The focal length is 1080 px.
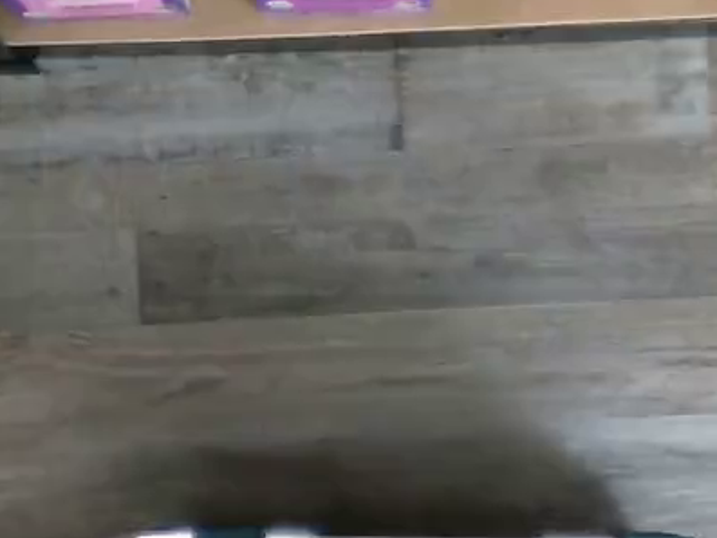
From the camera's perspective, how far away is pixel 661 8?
0.912m

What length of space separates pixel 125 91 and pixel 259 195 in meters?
0.152

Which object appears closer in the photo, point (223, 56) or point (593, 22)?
point (593, 22)

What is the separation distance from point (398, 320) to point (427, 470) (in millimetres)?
133

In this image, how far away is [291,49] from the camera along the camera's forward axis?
38.59 inches

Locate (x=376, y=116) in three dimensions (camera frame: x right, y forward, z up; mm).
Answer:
(16, 973, 134)

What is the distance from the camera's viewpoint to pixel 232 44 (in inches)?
38.64

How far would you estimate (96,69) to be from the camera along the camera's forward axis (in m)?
0.980

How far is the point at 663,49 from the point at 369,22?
0.265m

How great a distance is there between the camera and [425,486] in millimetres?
939

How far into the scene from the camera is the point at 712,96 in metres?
0.975

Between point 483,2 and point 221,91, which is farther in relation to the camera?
point 221,91

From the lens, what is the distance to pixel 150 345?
37.56 inches

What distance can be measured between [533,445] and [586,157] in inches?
9.99

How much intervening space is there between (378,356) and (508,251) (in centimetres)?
14.6

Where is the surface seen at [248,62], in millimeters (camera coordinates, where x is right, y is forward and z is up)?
(-98, 979, 183)

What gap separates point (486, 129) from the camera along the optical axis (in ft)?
3.187

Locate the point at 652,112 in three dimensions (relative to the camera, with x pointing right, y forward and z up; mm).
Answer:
(254, 973, 134)

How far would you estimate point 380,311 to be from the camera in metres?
0.955

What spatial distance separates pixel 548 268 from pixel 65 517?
477 mm
